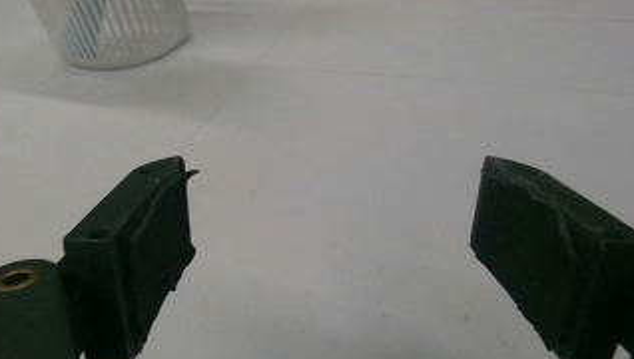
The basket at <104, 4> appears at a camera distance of 12in.
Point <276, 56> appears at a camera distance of 14in.
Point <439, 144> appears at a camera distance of 10in.
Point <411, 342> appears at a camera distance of 6in.
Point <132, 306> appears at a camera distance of 3in.
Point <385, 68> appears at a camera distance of 12in.
